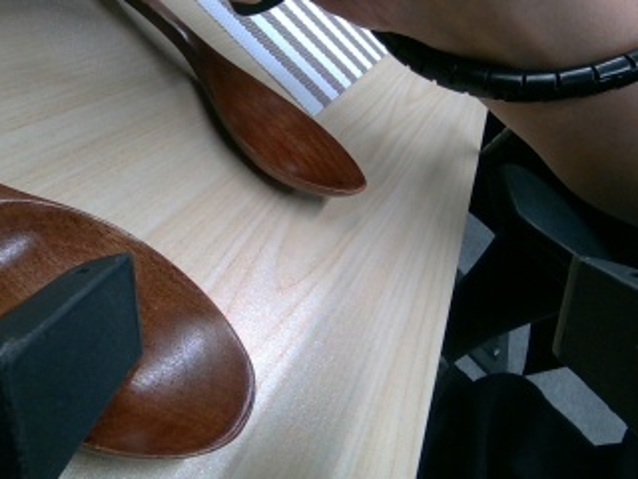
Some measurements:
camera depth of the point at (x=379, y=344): 6 inches.
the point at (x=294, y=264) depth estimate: 6 inches.
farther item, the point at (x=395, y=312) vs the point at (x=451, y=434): The point at (x=451, y=434).
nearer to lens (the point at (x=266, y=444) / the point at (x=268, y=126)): The point at (x=266, y=444).
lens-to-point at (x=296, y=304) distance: 5 inches.
